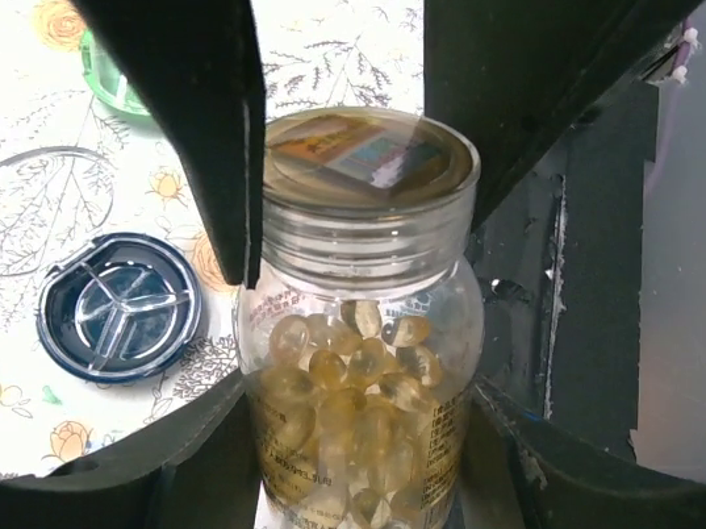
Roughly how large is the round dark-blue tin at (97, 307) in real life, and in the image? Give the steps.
Physical span ~ 7.3 cm
Edges: (38, 307), (201, 307)
Span in the image = 201 - 38 = 163 px
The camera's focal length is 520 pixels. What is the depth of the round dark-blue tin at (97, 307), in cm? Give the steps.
Distance = focal length * physical span / span in the image = 520 * 7.3 / 163 = 23.3 cm
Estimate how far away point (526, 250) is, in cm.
30.9
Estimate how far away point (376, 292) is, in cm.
8.7
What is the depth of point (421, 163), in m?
0.082
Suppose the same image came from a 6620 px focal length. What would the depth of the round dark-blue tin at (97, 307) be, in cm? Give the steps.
Distance = focal length * physical span / span in the image = 6620 * 7.3 / 163 = 296.5 cm
